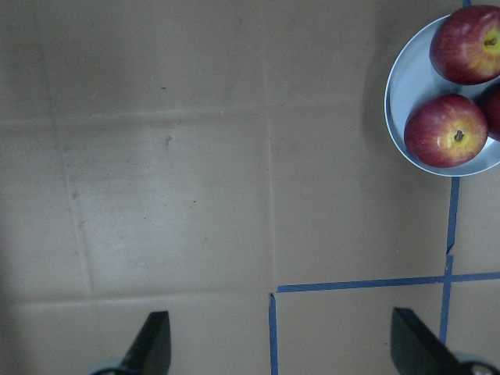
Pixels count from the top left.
* **forward reach from the jaw tips to the plate near <414, 82>:** 27.7 cm
* **left-right and up-down from the gripper axis to the plate near <414, 82>:** 17.4 cm to the right; 15.3 cm up
